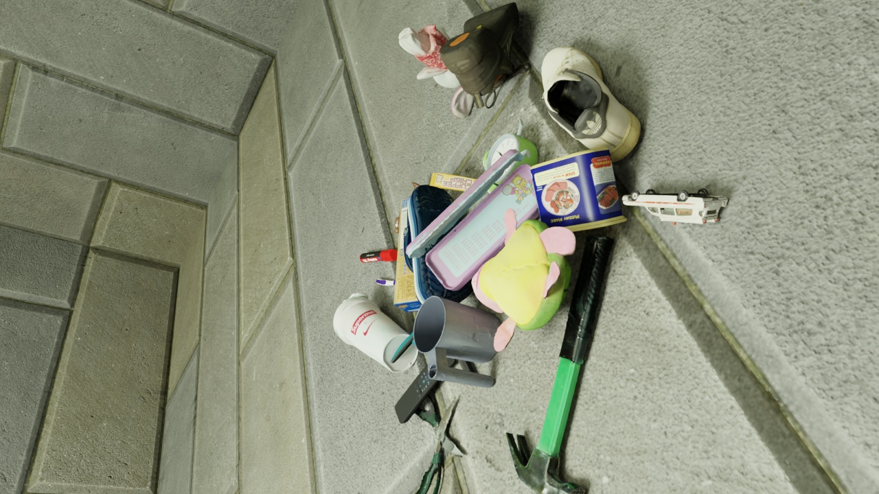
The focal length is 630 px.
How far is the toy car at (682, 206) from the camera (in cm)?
69.5
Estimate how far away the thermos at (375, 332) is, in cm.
116.8
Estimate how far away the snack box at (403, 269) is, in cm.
112.3
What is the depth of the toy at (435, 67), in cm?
109.6
